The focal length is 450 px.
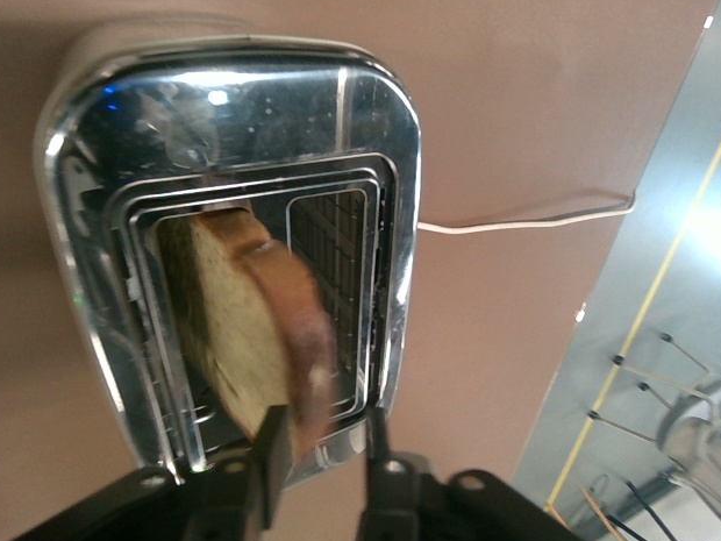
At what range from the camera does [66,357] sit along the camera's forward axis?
359 millimetres

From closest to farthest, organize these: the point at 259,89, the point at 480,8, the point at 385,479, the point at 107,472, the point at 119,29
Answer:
the point at 385,479 < the point at 259,89 < the point at 119,29 < the point at 480,8 < the point at 107,472

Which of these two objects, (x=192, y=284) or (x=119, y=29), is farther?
(x=119, y=29)

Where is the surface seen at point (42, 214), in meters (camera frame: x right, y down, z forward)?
(-0.218, -0.038, 0.305)

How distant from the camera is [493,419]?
2.467 feet

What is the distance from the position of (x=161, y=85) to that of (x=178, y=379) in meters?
0.128

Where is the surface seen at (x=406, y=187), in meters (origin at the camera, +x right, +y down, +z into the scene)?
(0.021, -0.038, 0.209)

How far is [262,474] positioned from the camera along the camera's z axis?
4.79 inches

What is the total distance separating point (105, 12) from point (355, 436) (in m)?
0.304

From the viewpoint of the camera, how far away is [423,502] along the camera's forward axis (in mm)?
110

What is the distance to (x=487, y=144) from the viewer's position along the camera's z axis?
0.463 metres

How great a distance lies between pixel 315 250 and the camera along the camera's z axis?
27.3 cm

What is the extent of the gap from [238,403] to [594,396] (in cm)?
345.3

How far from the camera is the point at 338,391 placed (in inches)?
10.90

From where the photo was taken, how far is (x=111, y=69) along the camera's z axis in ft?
0.466

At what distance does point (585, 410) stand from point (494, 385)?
2.928m

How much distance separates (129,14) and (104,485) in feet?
1.364

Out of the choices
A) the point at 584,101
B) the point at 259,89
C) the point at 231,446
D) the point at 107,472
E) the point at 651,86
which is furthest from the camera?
the point at 651,86

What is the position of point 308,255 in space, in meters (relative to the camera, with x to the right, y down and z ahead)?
(-0.032, -0.009, 0.283)

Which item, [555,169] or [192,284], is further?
[555,169]

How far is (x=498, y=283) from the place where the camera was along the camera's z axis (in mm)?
581

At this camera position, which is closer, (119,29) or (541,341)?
(119,29)

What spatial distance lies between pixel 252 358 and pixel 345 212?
0.087m
